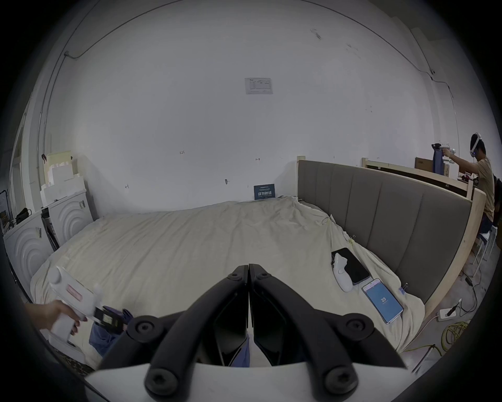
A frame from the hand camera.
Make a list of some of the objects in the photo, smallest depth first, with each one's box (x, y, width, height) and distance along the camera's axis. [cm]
1. white plastic device: [333, 253, 20, 39]; 34.7 cm
2. black tablet: [332, 248, 38, 37]; 35.8 cm
3. dark blue box: [254, 184, 21, 16]; 125.0 cm

